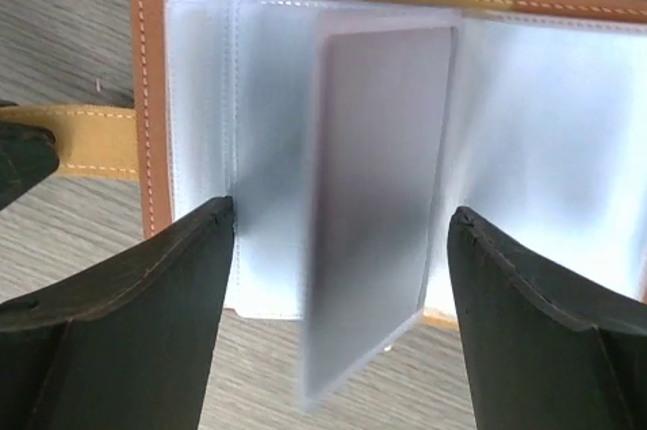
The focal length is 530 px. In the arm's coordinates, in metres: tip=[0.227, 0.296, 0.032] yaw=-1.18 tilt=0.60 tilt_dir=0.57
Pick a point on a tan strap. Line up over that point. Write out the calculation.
Tan strap: pixel (95, 135)
Spot straight below the gripper: (338, 216)
Error right in the image ≈ -0.070 m
Error up in the image ≈ 0.021 m
Image right, in the arm's axes = (cos(yaw), sin(yaw)) = (cos(-1.18), sin(-1.18)) = (0.381, -0.925)
Image up, in the arm's axes = (-sin(yaw), cos(yaw)) = (0.925, 0.381)
Move = error right · image right + error up · image up = -0.070 · (0.381, -0.925) + 0.021 · (0.925, 0.381) = (-0.007, 0.073) m
Goal = tip + move = (0.227, 0.296) + (-0.007, 0.073) = (0.220, 0.369) m
Length of the move = √((-0.007)² + 0.073²) = 0.073 m
Lined up to begin with (within 0.02 m)? 0.073 ≥ 0.02, so no
